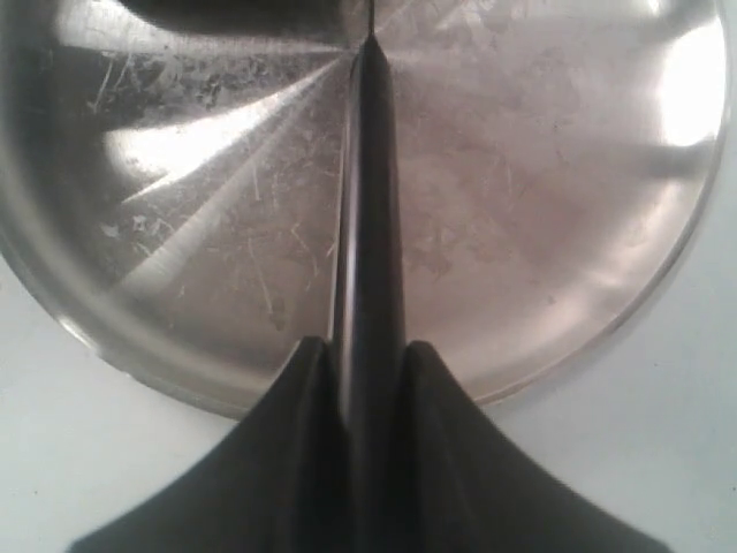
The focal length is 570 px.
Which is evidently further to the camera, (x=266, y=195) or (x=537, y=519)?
(x=266, y=195)

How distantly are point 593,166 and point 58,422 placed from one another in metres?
0.198

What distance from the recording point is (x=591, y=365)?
188 millimetres

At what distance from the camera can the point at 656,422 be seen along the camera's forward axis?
0.608 feet

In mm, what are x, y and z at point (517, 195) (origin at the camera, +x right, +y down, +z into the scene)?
(53, -20, 199)

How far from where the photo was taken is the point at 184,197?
191 millimetres

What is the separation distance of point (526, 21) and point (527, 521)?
0.190 metres

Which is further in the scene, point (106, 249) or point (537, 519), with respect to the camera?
point (106, 249)

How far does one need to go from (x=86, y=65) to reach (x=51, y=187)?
4.3 cm

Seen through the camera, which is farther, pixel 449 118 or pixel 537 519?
pixel 449 118

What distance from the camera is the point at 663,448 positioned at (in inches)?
7.24

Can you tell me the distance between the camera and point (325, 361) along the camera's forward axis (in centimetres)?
10.9

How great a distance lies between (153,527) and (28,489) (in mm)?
150

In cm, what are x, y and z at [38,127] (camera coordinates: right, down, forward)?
(-10.9, -4.1, 19.1)

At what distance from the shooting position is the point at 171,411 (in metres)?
0.182

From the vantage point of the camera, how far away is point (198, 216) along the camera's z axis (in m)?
0.191

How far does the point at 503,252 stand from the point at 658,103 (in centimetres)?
8.1

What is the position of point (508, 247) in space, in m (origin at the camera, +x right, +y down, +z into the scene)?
(0.049, -0.001, 0.195)

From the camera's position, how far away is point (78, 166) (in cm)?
19.1

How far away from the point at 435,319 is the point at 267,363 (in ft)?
0.187

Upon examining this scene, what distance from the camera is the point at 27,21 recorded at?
193 mm
